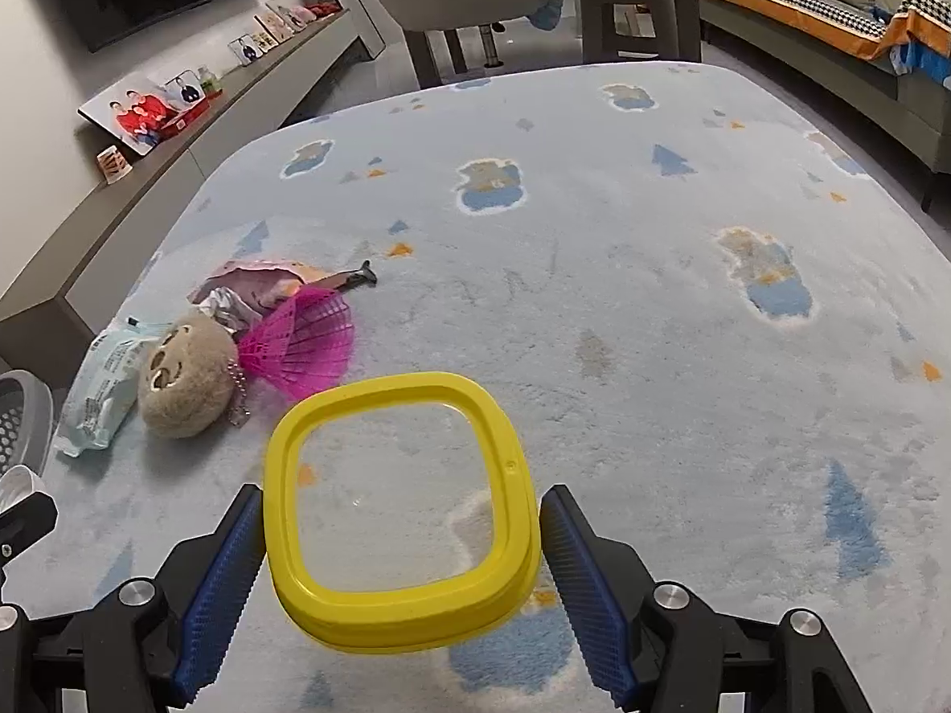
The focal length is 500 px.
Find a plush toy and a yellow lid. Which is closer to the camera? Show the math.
Plush toy: at (189, 379), depth ≈ 24.3 cm
Yellow lid: at (448, 611), depth ≈ 9.4 cm
Depths: 9.4 < 24.3
Closer to the camera: yellow lid
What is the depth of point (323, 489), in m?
0.224
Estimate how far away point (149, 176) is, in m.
0.891
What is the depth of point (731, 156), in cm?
30.9
